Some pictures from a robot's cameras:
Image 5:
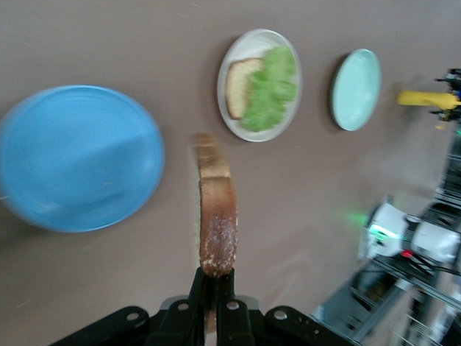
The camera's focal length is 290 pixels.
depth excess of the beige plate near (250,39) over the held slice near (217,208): 365 mm
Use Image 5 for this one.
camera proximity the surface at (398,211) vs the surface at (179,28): The surface at (179,28)
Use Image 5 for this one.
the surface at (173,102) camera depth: 459 mm
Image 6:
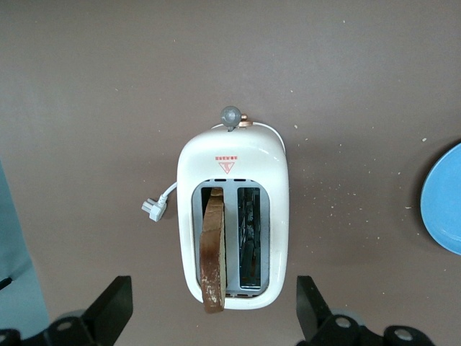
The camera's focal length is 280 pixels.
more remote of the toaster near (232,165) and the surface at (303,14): The surface at (303,14)
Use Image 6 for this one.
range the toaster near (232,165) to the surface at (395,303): 422 mm
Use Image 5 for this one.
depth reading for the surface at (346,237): 996 mm
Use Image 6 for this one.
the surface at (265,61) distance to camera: 424 mm
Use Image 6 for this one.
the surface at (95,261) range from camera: 547 mm
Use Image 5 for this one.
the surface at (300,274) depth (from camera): 866 mm
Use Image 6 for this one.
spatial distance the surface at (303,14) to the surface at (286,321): 527 mm
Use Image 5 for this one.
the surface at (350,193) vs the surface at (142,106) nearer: The surface at (142,106)
